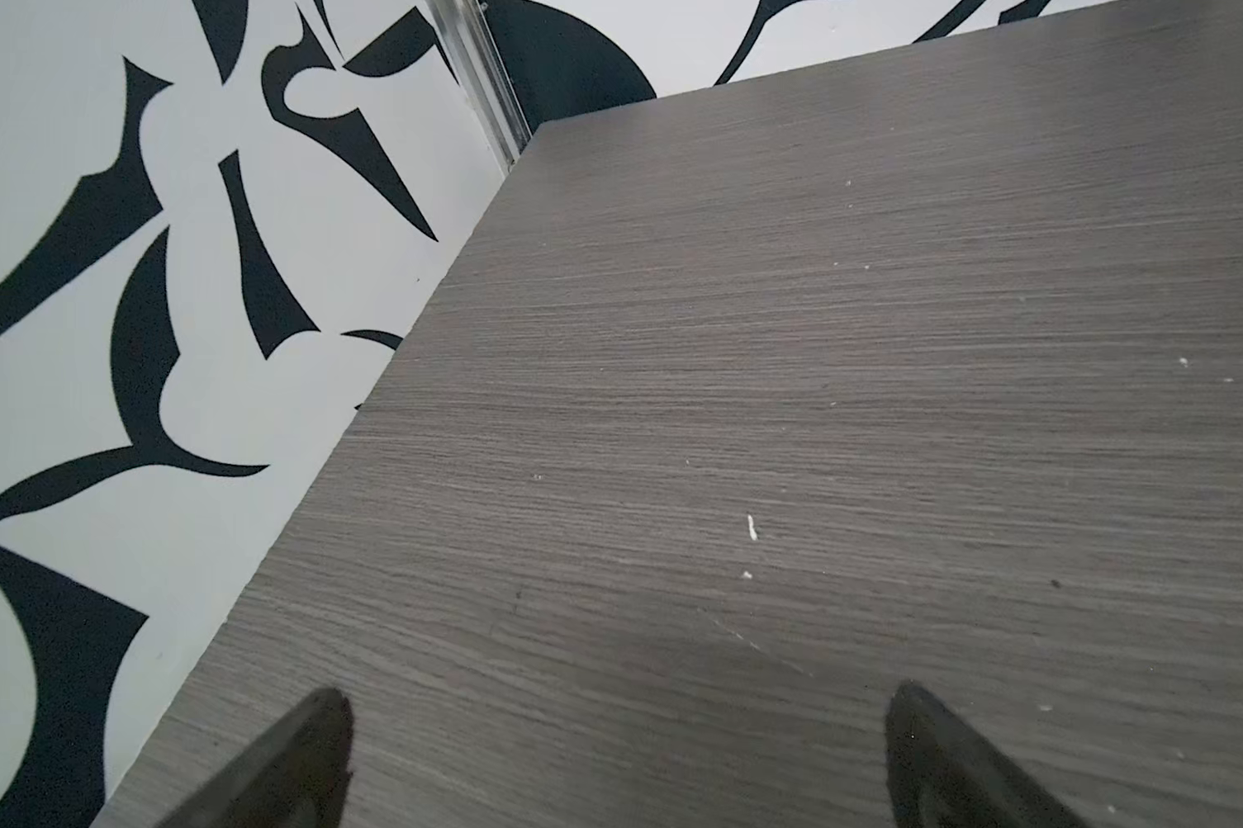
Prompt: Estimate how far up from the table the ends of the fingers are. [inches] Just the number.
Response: 3.7

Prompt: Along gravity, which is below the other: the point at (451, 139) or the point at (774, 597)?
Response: point at (774, 597)

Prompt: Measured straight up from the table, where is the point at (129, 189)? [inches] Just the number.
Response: 5.6

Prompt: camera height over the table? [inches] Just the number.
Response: 7.5

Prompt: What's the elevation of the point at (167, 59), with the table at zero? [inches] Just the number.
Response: 7.0

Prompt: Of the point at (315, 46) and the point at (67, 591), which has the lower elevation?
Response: point at (67, 591)

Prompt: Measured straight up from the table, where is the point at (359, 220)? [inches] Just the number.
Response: 1.9

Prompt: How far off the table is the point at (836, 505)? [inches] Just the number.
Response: 0.0

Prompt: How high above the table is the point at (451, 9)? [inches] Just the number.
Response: 4.4

